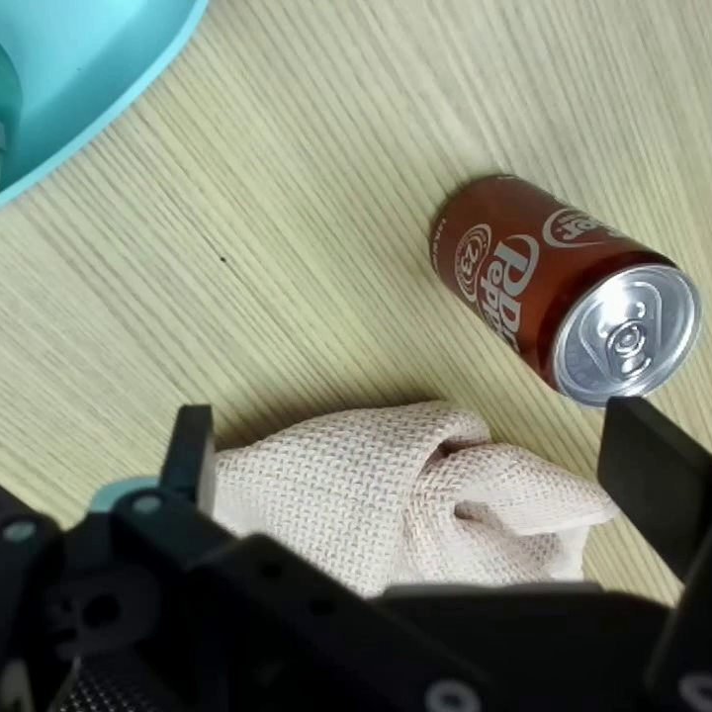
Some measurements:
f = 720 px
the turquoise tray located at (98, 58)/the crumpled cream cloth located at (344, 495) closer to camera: turquoise tray
